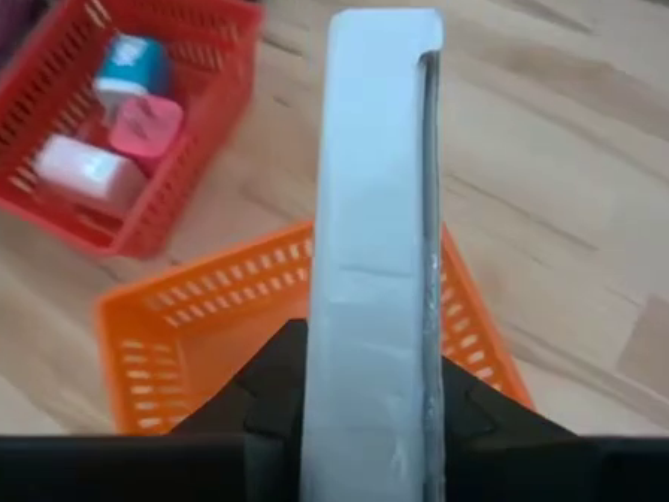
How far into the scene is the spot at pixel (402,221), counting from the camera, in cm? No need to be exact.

About 7 centimetres from the camera.

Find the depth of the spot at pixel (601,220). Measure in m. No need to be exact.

The depth is 0.28 metres.

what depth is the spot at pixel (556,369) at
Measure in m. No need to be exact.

Around 0.25 metres.

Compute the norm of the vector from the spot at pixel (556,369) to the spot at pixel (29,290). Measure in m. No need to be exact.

Roughly 0.29 metres in a straight line.

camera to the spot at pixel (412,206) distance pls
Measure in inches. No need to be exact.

Roughly 3 inches from the viewpoint.

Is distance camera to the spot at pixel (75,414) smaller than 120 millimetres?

no

